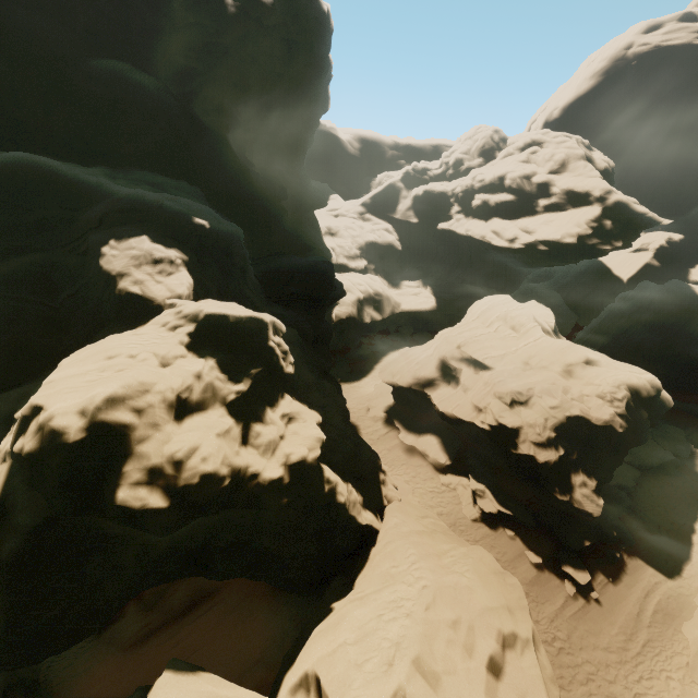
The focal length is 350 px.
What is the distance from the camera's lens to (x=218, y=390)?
35.2 ft

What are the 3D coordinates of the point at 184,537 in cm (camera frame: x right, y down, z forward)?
(-554, 635, 1177)

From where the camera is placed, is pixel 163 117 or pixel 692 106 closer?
pixel 163 117

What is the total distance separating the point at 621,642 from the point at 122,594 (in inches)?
724

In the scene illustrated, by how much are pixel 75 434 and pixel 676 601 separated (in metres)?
23.3

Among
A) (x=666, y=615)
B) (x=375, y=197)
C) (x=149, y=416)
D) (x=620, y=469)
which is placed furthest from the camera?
(x=375, y=197)

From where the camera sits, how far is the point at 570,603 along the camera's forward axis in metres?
15.0

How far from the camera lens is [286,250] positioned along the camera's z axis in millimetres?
28984

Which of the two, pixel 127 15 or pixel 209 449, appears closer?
pixel 209 449

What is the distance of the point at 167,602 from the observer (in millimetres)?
16734

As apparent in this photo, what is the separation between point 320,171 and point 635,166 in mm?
62201

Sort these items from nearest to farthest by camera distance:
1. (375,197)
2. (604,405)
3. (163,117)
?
(604,405), (163,117), (375,197)

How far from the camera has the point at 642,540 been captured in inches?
685

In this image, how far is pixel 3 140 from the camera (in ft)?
64.5

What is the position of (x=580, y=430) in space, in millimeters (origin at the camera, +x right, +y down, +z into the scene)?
(12908, 4525, 19438)

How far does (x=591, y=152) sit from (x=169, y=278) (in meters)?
53.3

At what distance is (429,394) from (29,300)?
2141 cm

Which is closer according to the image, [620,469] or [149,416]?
[149,416]

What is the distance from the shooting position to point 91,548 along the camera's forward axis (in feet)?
31.3

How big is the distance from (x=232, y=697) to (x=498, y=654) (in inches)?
282

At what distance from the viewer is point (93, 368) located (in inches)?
374

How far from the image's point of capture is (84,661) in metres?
15.5

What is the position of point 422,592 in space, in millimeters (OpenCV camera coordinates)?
(2104, 6968, 9977)
